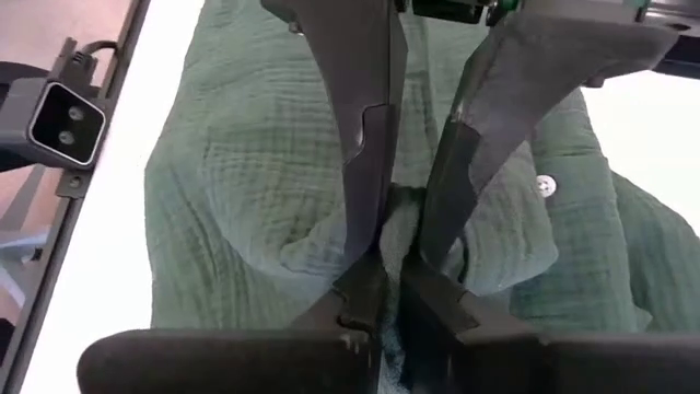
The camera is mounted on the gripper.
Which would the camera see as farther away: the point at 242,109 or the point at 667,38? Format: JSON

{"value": "point at 242,109"}

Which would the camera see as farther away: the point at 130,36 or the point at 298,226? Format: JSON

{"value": "point at 130,36"}

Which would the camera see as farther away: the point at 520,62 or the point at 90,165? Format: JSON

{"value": "point at 90,165"}

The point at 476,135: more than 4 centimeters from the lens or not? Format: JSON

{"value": true}

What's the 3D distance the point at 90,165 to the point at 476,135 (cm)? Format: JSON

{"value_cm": 26.2}

